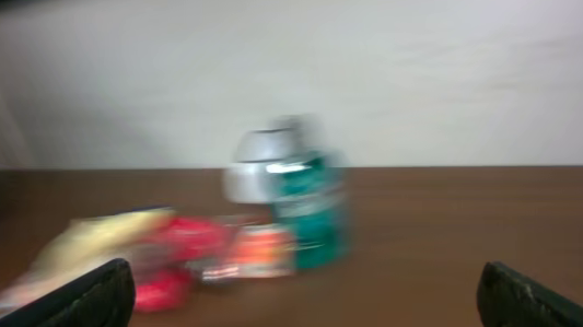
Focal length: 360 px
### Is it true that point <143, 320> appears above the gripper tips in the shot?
No.

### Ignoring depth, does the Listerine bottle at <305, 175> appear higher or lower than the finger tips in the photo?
Higher.

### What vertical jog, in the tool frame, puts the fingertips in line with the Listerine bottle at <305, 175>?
11.1 cm down.

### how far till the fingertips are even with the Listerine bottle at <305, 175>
Roughly 25.9 cm.

